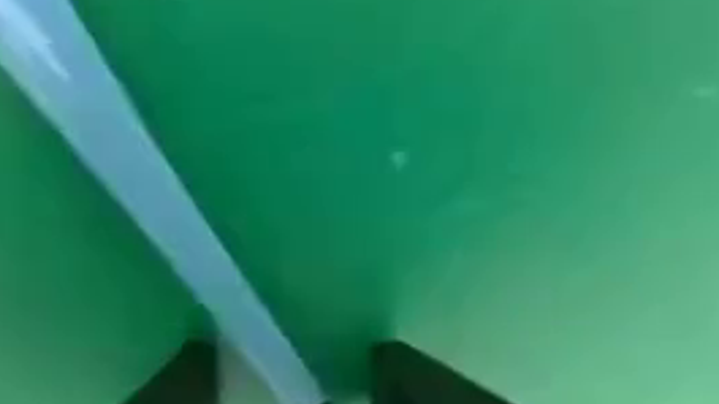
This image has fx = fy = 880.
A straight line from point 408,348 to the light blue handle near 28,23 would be 5.4 centimetres long.
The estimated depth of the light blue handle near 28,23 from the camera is 7.8 centimetres.
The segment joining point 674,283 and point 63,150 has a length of 7.0 centimetres.
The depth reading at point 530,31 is 9.3 centimetres.
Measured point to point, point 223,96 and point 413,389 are 3.5 centimetres apart.
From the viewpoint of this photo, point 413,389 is 9.0 centimetres away.
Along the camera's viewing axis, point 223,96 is 8.6 centimetres out.
